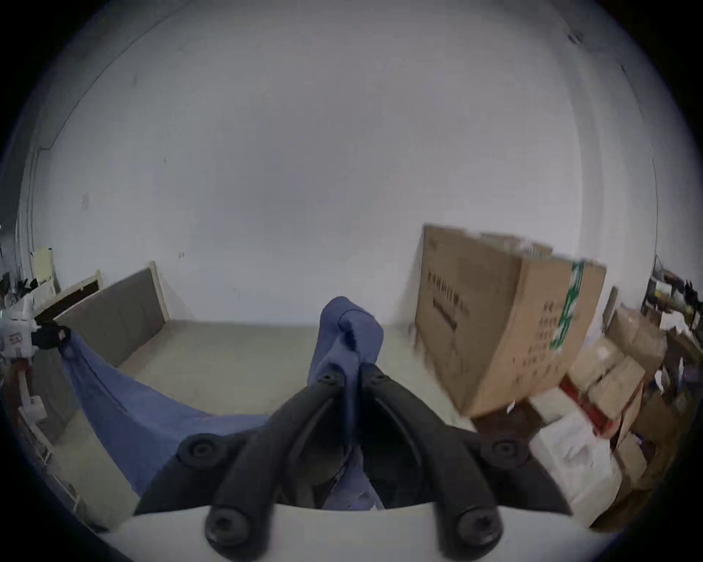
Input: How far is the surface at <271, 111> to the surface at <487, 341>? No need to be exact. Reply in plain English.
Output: The surface at <487, 341> lies at a distance from the surface at <271, 111> of about 118 cm.
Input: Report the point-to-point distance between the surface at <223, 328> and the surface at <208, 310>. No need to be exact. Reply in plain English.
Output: In the real scene, the surface at <223, 328> and the surface at <208, 310> are separated by 16 cm, point to point.
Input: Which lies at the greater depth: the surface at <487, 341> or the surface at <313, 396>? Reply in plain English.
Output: Of the surface at <487, 341> and the surface at <313, 396>, the one with the larger depth is the surface at <487, 341>.
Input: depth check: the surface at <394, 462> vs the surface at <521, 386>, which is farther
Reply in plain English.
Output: Between the surface at <394, 462> and the surface at <521, 386>, the more distant from the lens is the surface at <521, 386>.
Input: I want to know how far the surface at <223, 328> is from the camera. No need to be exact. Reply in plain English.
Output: The distance between the lens and the surface at <223, 328> is 96 cm.
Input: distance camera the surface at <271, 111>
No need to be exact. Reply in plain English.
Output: The camera is separated from the surface at <271, 111> by 69 cm.
